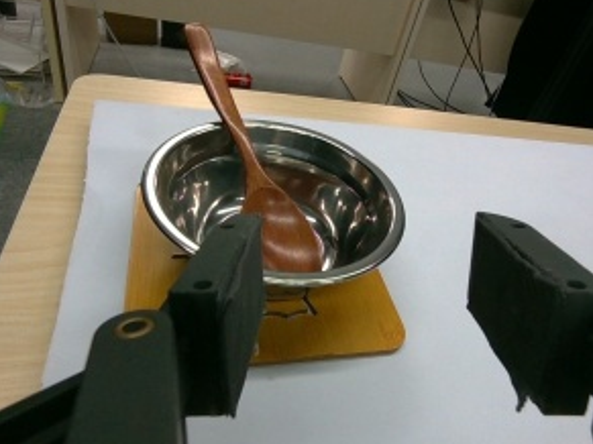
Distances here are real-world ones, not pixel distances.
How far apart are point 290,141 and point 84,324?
0.505ft

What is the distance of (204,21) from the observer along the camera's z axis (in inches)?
59.78

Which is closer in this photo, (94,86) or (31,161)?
(94,86)

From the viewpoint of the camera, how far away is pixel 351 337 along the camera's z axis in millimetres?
226

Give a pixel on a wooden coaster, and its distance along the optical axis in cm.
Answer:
[339, 326], 23.0 cm

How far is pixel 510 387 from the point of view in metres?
0.224

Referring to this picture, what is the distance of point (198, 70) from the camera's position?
0.907 feet

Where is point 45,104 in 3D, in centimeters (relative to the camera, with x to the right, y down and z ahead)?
(-84.4, -39.8, 155.0)

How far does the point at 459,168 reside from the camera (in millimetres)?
392

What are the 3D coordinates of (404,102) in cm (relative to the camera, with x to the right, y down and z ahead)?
(54.4, -59.8, 217.0)

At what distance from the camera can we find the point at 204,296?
0.071 m

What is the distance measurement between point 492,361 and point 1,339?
0.812 ft

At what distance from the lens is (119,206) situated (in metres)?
0.274

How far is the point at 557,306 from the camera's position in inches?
2.69

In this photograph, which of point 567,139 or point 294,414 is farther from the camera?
point 567,139

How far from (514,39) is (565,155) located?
135.4 cm

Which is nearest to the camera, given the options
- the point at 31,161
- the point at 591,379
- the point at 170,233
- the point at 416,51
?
the point at 591,379

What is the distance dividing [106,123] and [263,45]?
2269mm
